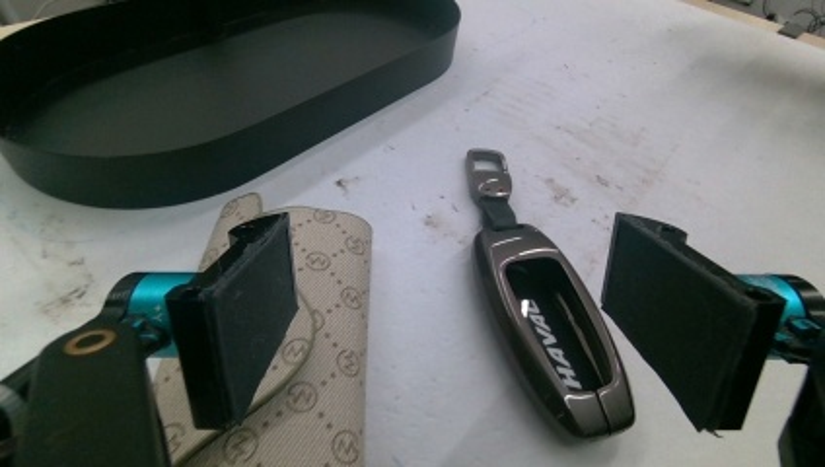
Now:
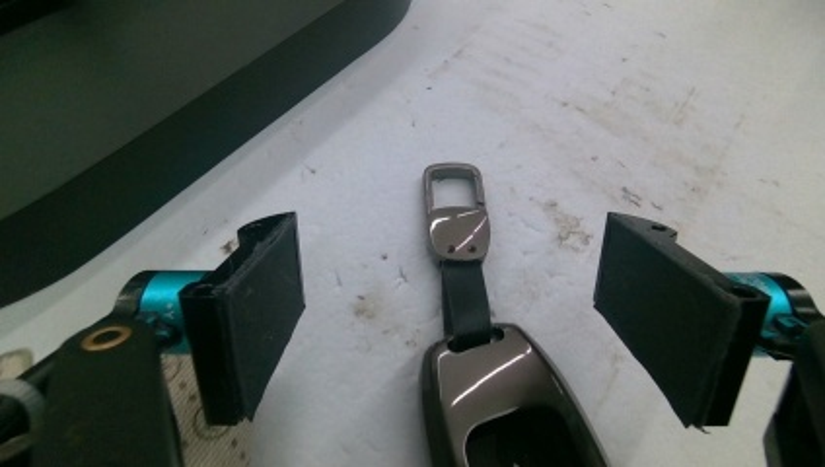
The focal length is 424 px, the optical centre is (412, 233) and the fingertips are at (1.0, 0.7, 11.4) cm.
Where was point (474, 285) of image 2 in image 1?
[503, 208]
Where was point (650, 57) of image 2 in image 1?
[616, 107]
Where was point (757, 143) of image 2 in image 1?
[687, 160]
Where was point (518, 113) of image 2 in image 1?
[527, 130]
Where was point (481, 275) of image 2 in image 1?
[509, 206]
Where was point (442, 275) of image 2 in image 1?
[481, 207]
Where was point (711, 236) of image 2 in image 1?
[655, 206]
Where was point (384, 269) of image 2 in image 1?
[442, 203]
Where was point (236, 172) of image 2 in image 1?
[340, 144]
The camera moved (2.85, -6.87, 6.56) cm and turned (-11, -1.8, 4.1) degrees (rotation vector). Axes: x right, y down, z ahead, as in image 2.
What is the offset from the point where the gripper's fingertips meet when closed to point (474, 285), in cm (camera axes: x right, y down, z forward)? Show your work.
In image 1: (503, 208)
Lens distortion: small
Without the rotation = (503, 208) rotated by (11, 1.8, -4.1) degrees = (515, 117)
Parallax in y = 117 - 285 = -168 px
Pixels from centre = 117 - 233 = -116 px
Depth = (focal length * move down - pixels from centre * move ahead) / parallax = (424 * (-6.87) - (-116) * 6.56) / (-168) = (-2912.88 - (-760.96)) / (-168) = -2151.92 / (-168) = 12.8 cm
Right of the camera = (x - centre x) * depth / focal length = (474 - 412) * 12.8 / 424 = 1.9 cm
Down from the camera = (y - centre y) * depth / focal length = (285 - 233) * 12.8 / 424 = 1.6 cm
From the fingertips = (right, down, depth) - fingertips = (1.9, 1.6, 12.8) - (1.0, 0.7, 11.4) = (0.9, 0.9, 1.4) cm
If I closed now, would that point be between the fingertips? maybe
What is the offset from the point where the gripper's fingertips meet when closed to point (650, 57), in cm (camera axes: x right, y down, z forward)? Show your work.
In image 1: (616, 107)
Lens distortion: small
Without the rotation = (616, 107) rotated by (11, 1.8, -4.1) degrees = (637, -8)
Parallax in y = -8 - 57 = -65 px
Pixels from centre = -8 - 233 = -241 px
Depth = (focal length * move down - pixels from centre * move ahead) / parallax = (424 * (-6.87) - (-241) * 6.56) / (-65) = (-2912.88 - (-1580.96)) / (-65) = -1331.92 / (-65) = 20.5 cm
Right of the camera = (x - centre x) * depth / focal length = (650 - 412) * 20.5 / 424 = 11.5 cm
Down from the camera = (y - centre y) * depth / focal length = (57 - 233) * 20.5 / 424 = -8.5 cm
From the fingertips = (right, down, depth) - fingertips = (11.5, -8.5, 20.5) - (1.0, 0.7, 11.4) = (10.5, -9.2, 9.1) cm
If I closed now, would that point be between the fingertips? no
